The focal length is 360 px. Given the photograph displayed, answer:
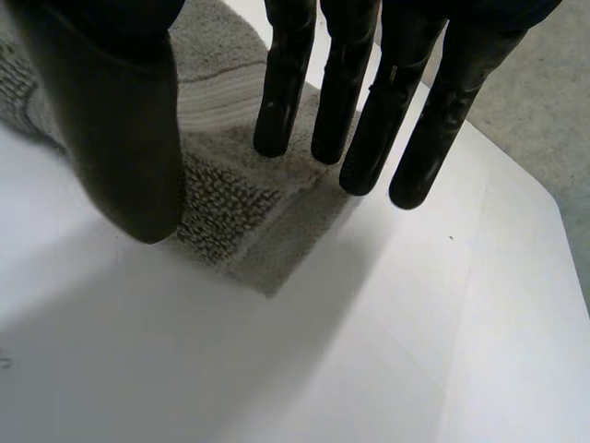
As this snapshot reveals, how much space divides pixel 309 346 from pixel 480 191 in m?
0.31

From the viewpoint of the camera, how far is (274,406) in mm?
114

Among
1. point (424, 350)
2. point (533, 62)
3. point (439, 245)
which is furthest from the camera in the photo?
point (533, 62)

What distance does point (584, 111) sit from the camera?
0.52 m

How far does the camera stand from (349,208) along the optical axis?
0.21m

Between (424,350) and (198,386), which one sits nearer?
(198,386)

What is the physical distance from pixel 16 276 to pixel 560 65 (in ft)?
2.17

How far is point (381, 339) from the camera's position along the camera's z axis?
157 mm

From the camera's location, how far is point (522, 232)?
358 millimetres

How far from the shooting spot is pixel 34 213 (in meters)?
0.12

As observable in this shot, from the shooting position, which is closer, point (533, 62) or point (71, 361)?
point (71, 361)

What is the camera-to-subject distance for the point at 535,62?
20.68 inches

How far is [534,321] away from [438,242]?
8.6 cm

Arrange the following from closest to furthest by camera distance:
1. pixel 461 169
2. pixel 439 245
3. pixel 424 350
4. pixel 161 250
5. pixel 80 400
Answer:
pixel 80 400 → pixel 161 250 → pixel 424 350 → pixel 439 245 → pixel 461 169

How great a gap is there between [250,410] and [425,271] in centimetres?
13.8

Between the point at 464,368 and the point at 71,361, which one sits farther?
the point at 464,368

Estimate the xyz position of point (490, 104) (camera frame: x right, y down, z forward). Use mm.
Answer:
(316, -181, 573)

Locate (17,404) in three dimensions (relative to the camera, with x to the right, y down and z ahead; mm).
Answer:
(-65, 44, 85)

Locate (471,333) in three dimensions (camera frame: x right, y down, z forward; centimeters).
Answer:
(9.7, 6.2, 19.5)

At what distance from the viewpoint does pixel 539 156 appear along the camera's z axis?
56.8cm

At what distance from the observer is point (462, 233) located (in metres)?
0.27

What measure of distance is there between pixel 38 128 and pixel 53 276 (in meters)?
0.06

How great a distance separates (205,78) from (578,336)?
0.32m
